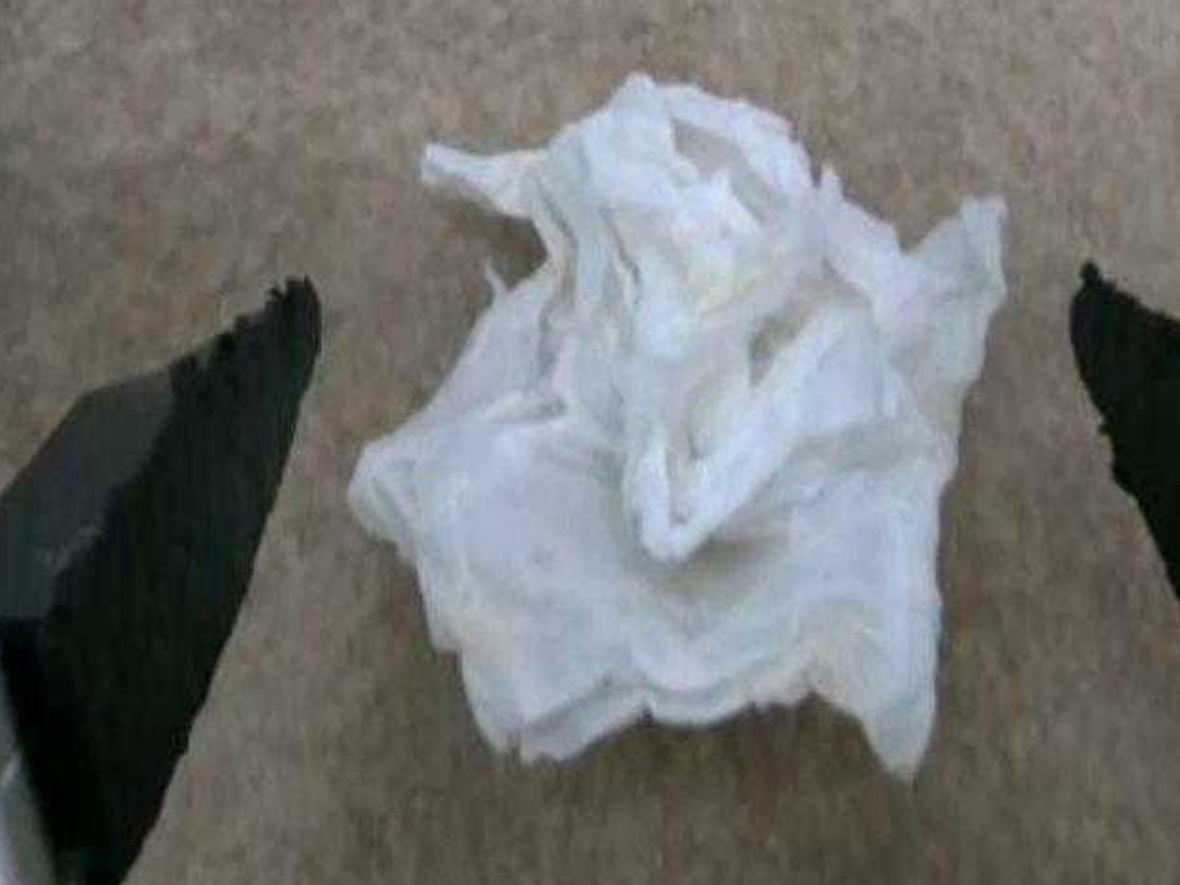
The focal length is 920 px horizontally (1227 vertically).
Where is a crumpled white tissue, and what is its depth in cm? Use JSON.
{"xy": [686, 434], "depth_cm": 13.3}
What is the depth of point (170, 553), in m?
0.09
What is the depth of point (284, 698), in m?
0.15
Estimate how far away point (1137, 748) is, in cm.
13.1
